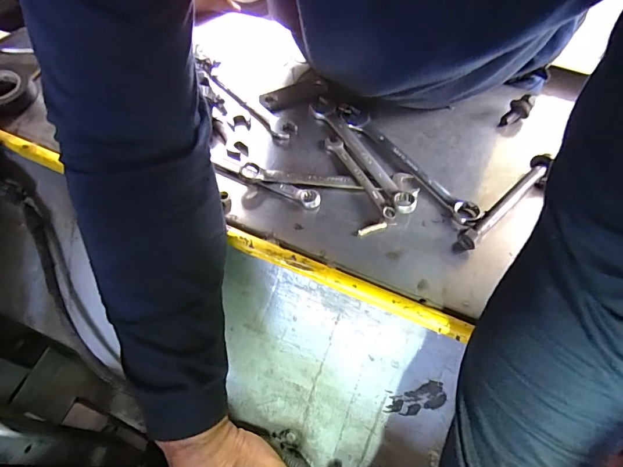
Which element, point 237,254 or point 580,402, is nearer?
point 580,402

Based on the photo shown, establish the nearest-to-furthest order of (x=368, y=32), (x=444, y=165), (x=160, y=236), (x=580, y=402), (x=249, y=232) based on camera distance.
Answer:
1. (x=580, y=402)
2. (x=368, y=32)
3. (x=160, y=236)
4. (x=249, y=232)
5. (x=444, y=165)

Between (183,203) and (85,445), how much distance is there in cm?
44.1

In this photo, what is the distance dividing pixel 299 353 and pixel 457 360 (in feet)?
0.473

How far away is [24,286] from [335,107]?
425mm

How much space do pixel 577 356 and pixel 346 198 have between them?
21.9cm

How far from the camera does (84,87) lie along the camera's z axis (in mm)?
248

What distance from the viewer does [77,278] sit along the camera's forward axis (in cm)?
43.7

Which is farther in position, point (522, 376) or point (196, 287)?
point (196, 287)

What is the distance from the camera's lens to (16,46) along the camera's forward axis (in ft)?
1.537

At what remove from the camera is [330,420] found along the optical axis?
39.5 cm

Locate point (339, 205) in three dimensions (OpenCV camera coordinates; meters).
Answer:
(0.027, -0.026, 0.375)

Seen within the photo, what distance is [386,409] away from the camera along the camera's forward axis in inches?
14.75

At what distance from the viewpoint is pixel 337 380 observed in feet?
1.253

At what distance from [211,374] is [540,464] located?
0.759ft

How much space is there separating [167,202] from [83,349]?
0.257 meters

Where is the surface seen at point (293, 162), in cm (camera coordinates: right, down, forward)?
(-1.8, -7.3, 40.7)

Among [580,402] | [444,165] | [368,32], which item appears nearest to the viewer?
[580,402]

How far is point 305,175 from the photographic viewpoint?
38.0 cm

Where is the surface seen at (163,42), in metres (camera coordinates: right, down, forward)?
(-0.092, -0.119, 0.247)

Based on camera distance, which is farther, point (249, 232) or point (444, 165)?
point (444, 165)

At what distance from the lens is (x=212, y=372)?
1.037 ft

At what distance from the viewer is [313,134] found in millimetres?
420
